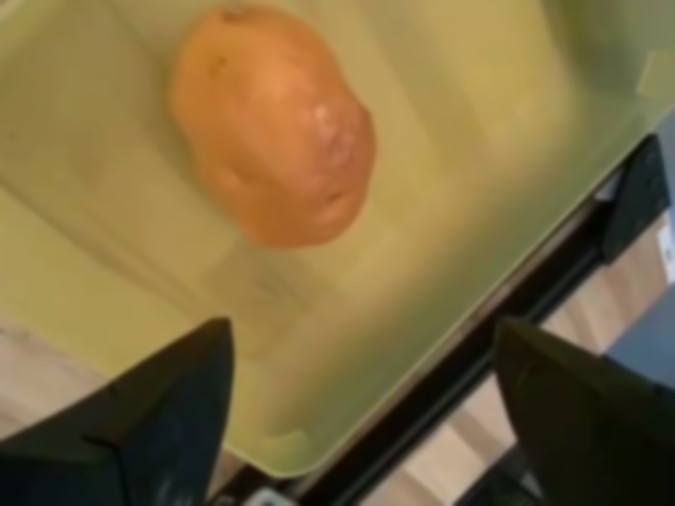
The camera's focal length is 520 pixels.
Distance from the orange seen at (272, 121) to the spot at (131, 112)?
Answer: Approximately 6.7cm.
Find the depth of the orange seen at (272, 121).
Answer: The camera is 15.6cm from the orange seen at (272, 121).
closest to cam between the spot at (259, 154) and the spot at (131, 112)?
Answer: The spot at (259, 154) is nearer the lens.
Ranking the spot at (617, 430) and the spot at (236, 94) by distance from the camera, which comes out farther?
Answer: Farther: the spot at (236, 94)
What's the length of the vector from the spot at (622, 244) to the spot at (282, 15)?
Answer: Estimated: 26.7cm.
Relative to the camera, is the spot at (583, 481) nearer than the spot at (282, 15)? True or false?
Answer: True.
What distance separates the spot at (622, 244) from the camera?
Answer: Depth: 33.0cm.
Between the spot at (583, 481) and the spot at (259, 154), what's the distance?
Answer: About 12.0cm apart.
